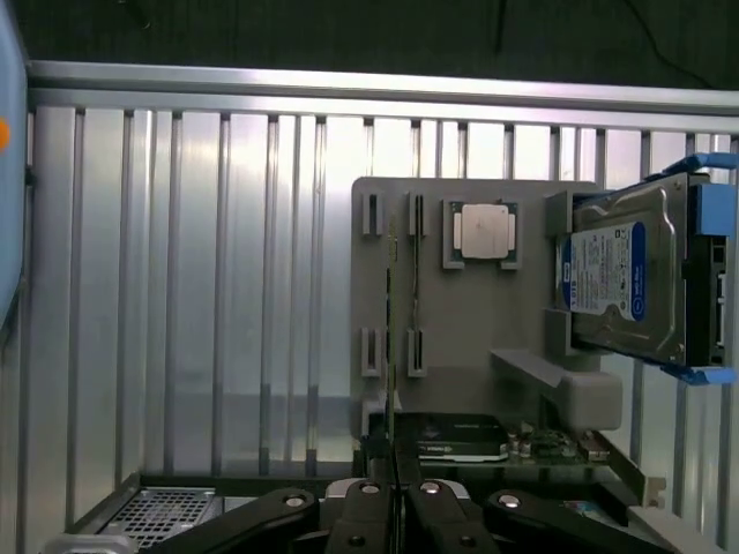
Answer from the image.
> Is the spot at (530, 110) nearer than 0.8 m to the camera or not?
yes
> Next, the distance between the spot at (530, 110) and the spot at (644, 503). Round it.
around 0.30 m
> Depth comparison between the spot at (388, 166) and the spot at (644, 503): which is farther?
the spot at (388, 166)
> How far is the spot at (143, 439) from me, looking through this camera? Round it.
around 0.38 m
> Is the spot at (248, 241) or is the spot at (627, 351) the farther one from the camera?
the spot at (248, 241)
> How far back from the lens is the spot at (456, 338)? Round it.
around 0.37 m
> How much is the distance from the spot at (456, 338) to the spot at (143, 439)? Round it.
around 0.27 m
